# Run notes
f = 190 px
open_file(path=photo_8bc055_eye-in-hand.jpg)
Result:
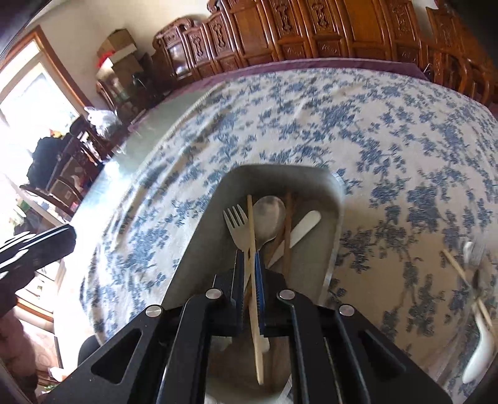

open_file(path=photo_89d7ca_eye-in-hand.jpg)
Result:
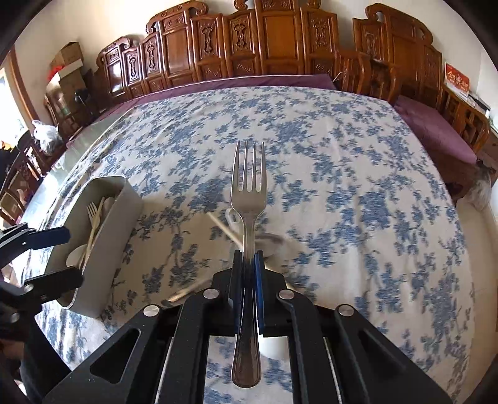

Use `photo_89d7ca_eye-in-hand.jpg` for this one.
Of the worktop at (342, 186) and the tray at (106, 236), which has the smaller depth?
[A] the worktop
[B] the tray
[B]
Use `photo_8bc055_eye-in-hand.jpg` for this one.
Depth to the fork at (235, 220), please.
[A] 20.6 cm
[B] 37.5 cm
[A]
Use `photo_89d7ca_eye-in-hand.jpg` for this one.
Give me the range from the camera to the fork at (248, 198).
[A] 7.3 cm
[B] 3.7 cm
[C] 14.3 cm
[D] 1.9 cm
[C]
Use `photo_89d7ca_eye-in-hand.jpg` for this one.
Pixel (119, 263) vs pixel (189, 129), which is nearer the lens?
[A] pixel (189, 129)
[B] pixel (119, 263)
[B]
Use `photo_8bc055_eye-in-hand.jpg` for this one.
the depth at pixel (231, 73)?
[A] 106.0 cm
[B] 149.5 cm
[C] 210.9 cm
[A]
